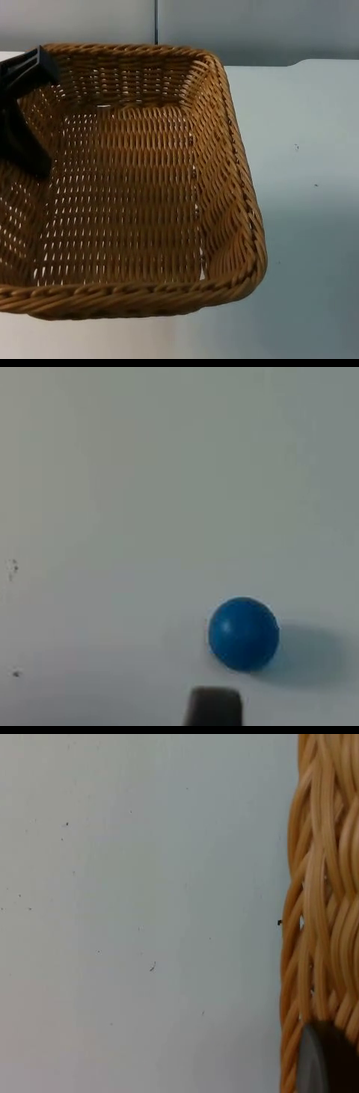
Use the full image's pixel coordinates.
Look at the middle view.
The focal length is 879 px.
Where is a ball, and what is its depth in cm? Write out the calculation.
Position in the image: (243, 633)
Edge pixels: (243, 597), (243, 671)
Apparent span = 671 - 597 = 74 px
Actual span ≈ 4.3 cm
Distance from the camera = focal length · actual span / apparent span = 879 · 4.3 / 74 = 51.1 cm
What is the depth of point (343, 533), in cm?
60.2
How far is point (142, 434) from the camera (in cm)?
66.5
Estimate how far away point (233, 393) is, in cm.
69.2
